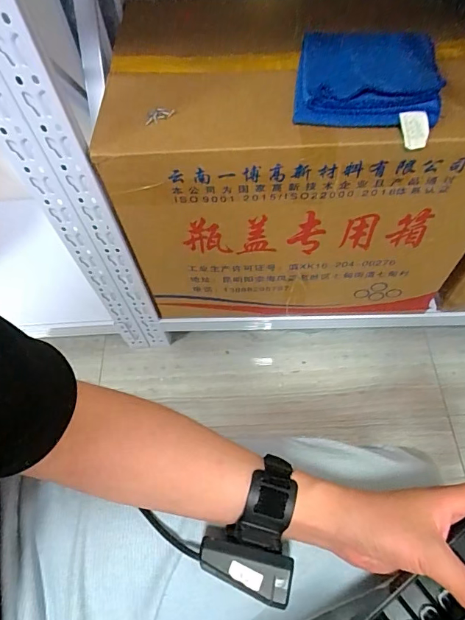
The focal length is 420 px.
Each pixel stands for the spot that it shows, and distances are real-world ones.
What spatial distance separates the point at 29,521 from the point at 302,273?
0.567m

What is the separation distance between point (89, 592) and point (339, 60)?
25.55 inches

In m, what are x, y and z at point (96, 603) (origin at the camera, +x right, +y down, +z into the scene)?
(-0.107, 0.229, 0.327)

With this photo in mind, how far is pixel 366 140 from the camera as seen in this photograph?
1.719ft

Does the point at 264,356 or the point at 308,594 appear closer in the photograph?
the point at 308,594

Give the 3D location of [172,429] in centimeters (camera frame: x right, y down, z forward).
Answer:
(-4.6, 9.2, 32.3)

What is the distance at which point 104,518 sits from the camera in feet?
1.127

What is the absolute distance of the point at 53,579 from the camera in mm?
330

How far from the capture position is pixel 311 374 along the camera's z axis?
1.003m

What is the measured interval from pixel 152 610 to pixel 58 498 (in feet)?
0.378

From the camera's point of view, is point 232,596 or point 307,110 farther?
point 307,110

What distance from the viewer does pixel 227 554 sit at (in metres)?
0.306

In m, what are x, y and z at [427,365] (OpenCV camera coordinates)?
(0.469, 0.133, 1.008)

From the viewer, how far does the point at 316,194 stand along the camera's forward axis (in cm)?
59.4

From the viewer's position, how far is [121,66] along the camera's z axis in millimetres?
636

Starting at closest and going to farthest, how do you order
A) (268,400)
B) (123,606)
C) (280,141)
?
1. (123,606)
2. (280,141)
3. (268,400)

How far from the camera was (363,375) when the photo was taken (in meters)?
1.005

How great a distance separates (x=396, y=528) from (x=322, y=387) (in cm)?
70.5

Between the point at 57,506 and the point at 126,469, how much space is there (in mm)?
94

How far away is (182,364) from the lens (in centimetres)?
103.1

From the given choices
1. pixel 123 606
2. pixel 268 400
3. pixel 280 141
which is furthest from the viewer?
pixel 268 400

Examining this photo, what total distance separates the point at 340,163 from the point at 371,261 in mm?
239

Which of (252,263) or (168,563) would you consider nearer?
(168,563)
